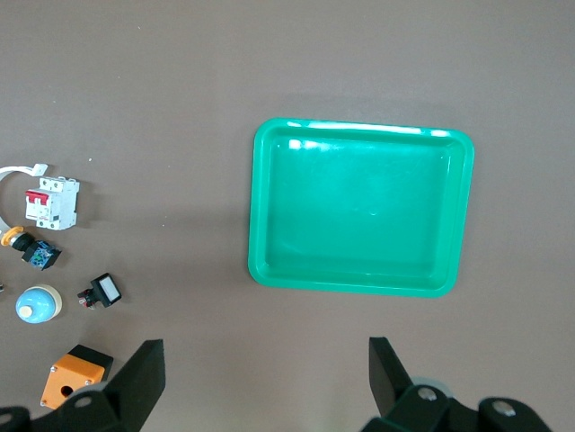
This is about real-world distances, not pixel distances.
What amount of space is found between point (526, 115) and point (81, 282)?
2.549 feet

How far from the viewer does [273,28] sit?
0.524 meters

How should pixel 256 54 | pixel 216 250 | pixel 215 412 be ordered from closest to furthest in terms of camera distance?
1. pixel 256 54
2. pixel 216 250
3. pixel 215 412

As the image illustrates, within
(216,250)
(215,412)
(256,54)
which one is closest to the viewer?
(256,54)

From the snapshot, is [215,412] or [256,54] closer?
[256,54]

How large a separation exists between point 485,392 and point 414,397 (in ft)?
2.090

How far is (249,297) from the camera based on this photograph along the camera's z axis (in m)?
0.589

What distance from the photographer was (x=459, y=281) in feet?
1.880

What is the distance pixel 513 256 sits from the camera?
22.24 inches

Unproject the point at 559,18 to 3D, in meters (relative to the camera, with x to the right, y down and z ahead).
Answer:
(0.397, -0.293, 0.510)

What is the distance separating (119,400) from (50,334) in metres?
0.639

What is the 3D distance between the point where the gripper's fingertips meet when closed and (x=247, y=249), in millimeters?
417

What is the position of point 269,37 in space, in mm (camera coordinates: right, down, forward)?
(-30, -274, 526)

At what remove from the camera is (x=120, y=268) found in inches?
23.23

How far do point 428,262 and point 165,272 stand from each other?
1.439 ft

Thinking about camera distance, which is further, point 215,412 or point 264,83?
point 215,412

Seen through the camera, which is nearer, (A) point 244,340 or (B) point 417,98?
(B) point 417,98

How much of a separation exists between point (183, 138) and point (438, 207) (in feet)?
1.388

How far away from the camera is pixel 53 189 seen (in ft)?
1.733

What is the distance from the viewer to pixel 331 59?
52.8cm

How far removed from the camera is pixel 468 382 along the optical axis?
0.600 m

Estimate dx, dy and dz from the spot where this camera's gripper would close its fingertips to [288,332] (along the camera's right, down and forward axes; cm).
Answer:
(0.9, 13.8, 43.3)

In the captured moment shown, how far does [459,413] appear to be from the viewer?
0.101 meters

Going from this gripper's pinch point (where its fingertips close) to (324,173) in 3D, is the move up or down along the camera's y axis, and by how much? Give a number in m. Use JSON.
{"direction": "up", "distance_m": 0.130}

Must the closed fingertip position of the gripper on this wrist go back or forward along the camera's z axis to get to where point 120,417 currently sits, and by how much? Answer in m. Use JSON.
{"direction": "back", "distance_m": 0.055}

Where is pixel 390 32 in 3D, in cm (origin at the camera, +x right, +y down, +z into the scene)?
(15.2, -27.8, 52.0)

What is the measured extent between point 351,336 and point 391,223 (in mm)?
203
